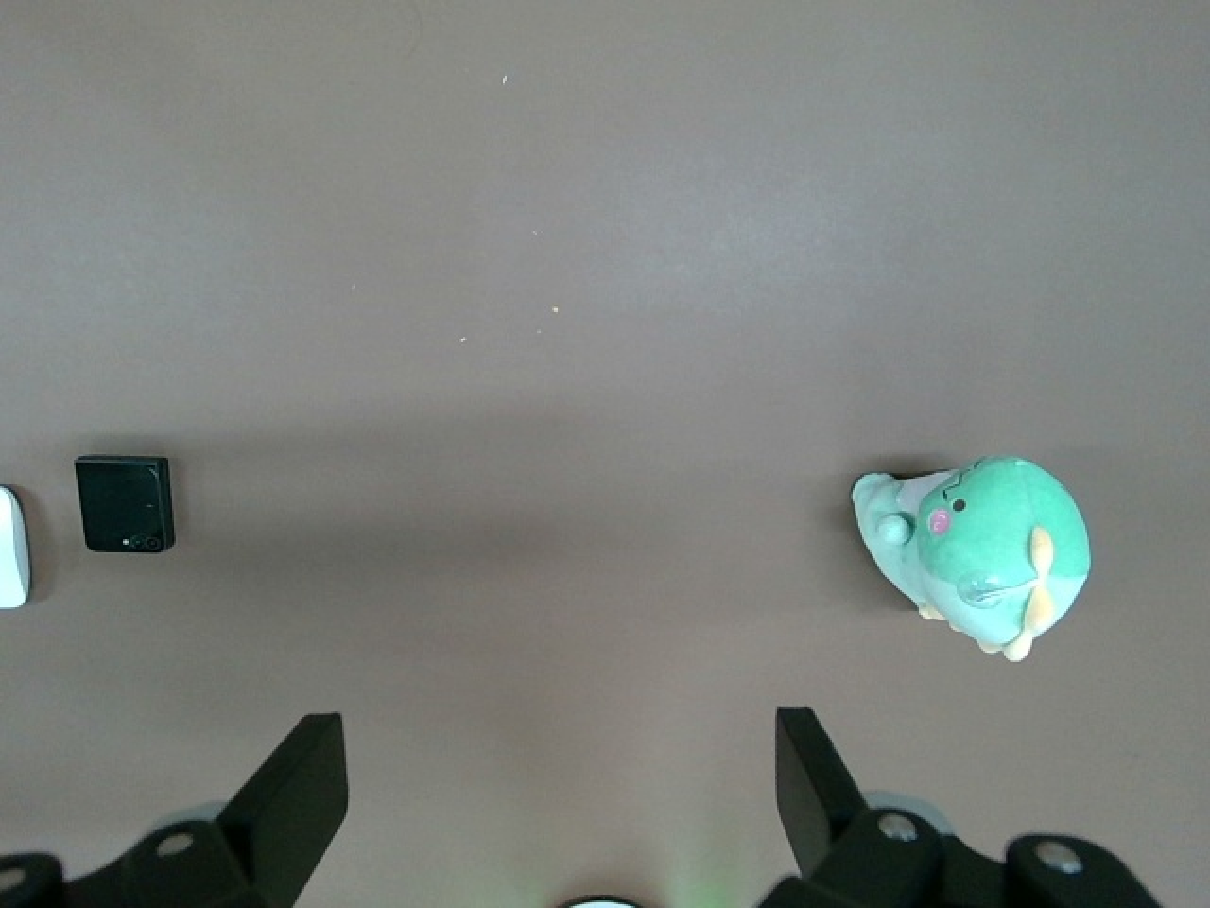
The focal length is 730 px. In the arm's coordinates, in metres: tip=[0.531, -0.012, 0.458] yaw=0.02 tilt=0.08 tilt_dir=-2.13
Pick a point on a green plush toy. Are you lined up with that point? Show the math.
Green plush toy: at (984, 551)
Spot straight below the gripper: (614, 428)
Gap right in the picture ≈ 0.236 m
Gap up in the picture ≈ -0.058 m
Picture right, in the arm's axes = (cos(yaw), sin(yaw)) = (cos(0.02), sin(0.02)) = (1.000, 0.020)
Picture up, in the arm's axes = (-sin(yaw), cos(yaw)) = (-0.020, 1.000)
Move = gap right × picture right + gap up × picture up = 0.236 × (1.000, 0.020) + (-0.058) × (-0.020, 1.000) = (0.237, -0.053) m
New position = tip + move = (0.531, -0.012) + (0.237, -0.053) = (0.768, -0.065) m
Distance to move = √(0.237² + (-0.053)²) = 0.243 m
Lined up (within 0.02 m)? 0.243 ≥ 0.02, so no
